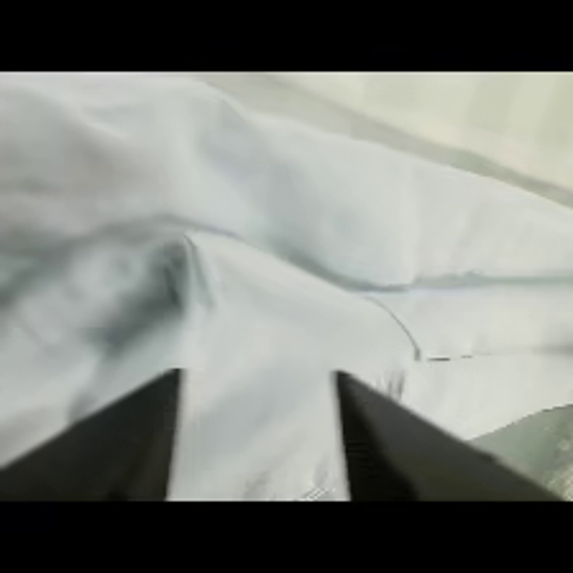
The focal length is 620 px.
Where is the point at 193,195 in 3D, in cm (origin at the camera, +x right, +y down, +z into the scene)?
(-2.7, -3.6, 22.1)

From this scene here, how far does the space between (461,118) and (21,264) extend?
0.707ft

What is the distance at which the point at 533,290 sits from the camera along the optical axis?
0.419 meters

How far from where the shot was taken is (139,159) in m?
0.202

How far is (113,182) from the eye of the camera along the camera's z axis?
199 mm

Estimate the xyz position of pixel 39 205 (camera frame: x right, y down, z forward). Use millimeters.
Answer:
(-69, -28, 187)

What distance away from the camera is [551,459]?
584 millimetres

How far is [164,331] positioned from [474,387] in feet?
0.861

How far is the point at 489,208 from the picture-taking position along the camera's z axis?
34.5 cm

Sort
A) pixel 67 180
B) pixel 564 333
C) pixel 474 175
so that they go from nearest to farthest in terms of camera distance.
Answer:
pixel 67 180, pixel 474 175, pixel 564 333

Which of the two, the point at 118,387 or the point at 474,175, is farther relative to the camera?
the point at 474,175

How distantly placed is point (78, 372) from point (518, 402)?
14.67 inches

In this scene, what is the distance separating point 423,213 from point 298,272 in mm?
82

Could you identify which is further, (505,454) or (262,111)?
(505,454)

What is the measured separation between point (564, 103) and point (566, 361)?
0.786 ft

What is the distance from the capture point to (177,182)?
0.214 metres

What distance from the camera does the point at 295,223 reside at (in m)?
0.260

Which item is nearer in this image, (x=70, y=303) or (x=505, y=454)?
(x=70, y=303)

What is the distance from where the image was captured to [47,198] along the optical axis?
188 mm

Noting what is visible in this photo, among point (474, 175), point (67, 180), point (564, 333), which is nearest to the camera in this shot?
point (67, 180)

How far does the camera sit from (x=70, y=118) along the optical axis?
0.182 metres

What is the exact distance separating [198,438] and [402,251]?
5.43 inches

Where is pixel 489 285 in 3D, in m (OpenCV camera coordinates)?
(0.139, -0.007, 0.382)
